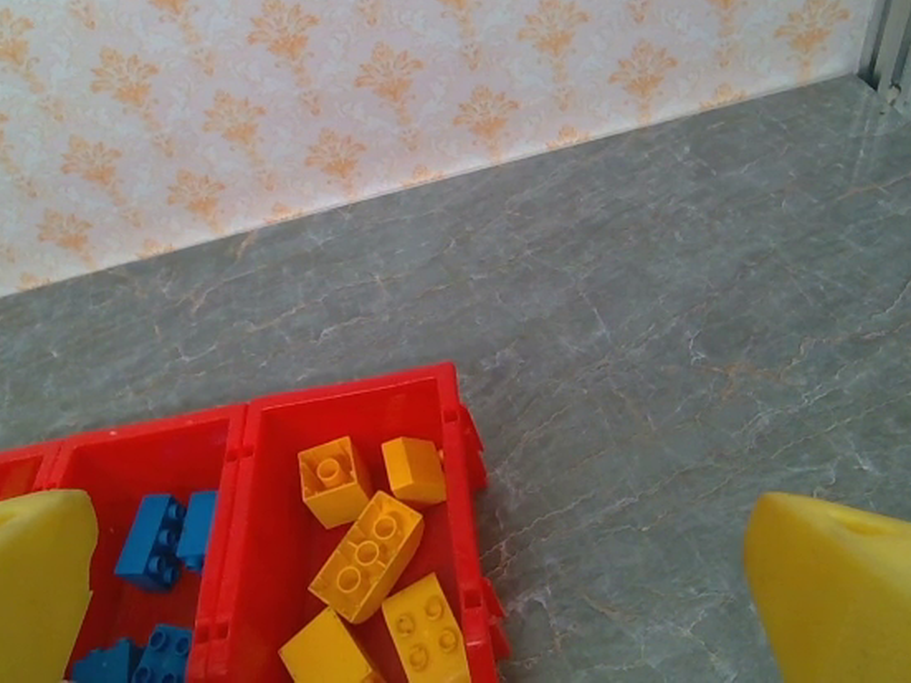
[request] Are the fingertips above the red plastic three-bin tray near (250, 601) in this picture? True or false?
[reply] True.
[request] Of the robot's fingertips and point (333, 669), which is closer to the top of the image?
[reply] The robot's fingertips are closer to the top edge than point (333, 669).
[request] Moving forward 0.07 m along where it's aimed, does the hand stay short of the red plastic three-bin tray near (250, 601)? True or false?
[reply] True.
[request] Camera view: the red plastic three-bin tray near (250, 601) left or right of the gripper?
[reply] Left for the red plastic three-bin tray near (250, 601).
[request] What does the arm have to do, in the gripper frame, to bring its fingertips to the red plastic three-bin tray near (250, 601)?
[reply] It's 0.081 m to the left, 0.198 m down and 0.140 m forward in the gripper's frame.
